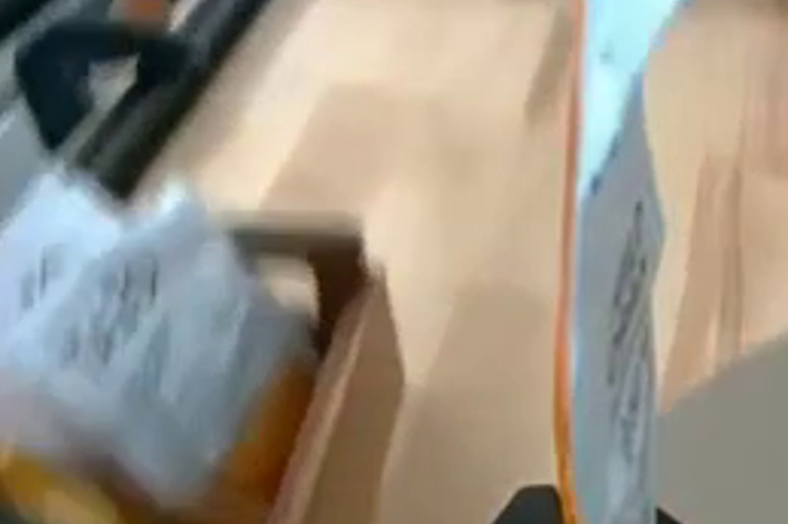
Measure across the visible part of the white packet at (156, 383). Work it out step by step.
True span ≈ 5.8 cm
Opposite edges: (58, 285), (226, 453)
Apparent span = √((226 − 58)² + (453 − 285)²) = 238 px
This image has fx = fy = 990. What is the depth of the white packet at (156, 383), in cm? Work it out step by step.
Distance from the camera = focal length × true span ÷ apparent span = 990 × 5.8 ÷ 238 = 24.1 cm
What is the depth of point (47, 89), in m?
0.41
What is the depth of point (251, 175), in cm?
38.6
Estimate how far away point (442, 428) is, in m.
0.30
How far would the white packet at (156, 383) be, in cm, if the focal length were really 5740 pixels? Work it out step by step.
Distance from the camera = focal length × true span ÷ apparent span = 5740 × 5.8 ÷ 238 = 139.9 cm
